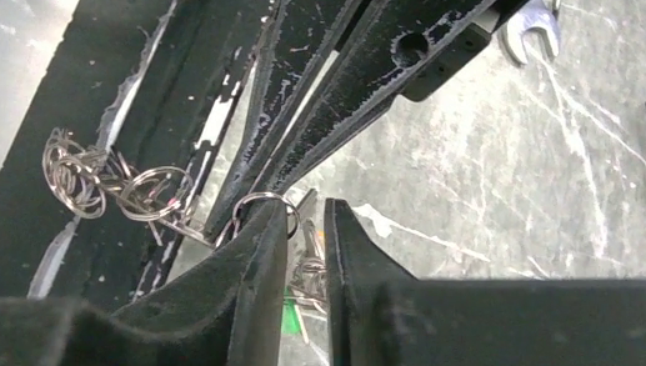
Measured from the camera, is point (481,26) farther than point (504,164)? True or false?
False.
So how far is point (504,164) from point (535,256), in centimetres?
7.6
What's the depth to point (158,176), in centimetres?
36.1
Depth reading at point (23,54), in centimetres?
34.1
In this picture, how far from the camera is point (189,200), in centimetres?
36.7
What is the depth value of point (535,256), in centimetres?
42.3
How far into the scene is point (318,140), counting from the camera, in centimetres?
14.1
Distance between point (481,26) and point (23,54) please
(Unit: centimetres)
30.6
